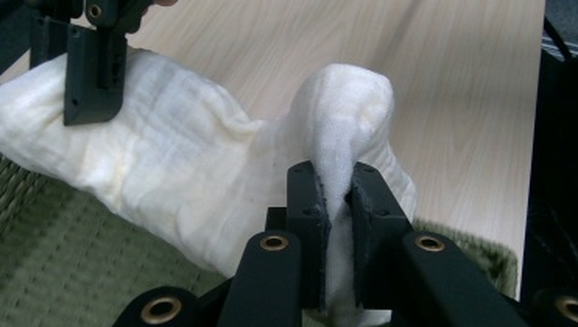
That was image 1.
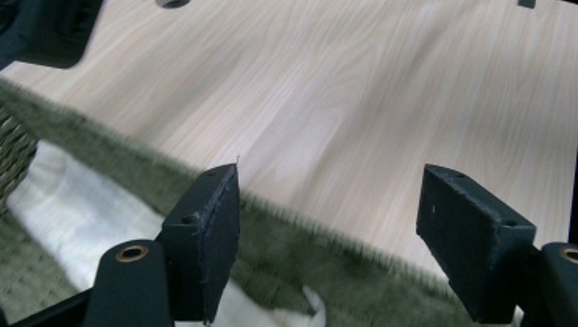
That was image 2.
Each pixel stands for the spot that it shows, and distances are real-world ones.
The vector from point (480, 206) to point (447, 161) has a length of 0.272 meters.
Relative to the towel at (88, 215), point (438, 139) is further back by 0.056 meters.
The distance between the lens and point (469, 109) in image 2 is 0.356 meters.
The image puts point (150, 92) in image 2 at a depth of 0.375 meters.
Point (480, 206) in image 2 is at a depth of 0.075 meters.
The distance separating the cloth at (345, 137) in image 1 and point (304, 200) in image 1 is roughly 0.029 meters.
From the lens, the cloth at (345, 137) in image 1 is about 0.104 meters away.
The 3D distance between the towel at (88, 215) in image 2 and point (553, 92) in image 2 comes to 0.488 meters.
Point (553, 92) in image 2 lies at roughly 0.369 meters from the camera.
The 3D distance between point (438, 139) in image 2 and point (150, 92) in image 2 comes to 0.311 meters.
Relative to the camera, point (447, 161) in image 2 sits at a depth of 0.323 meters.
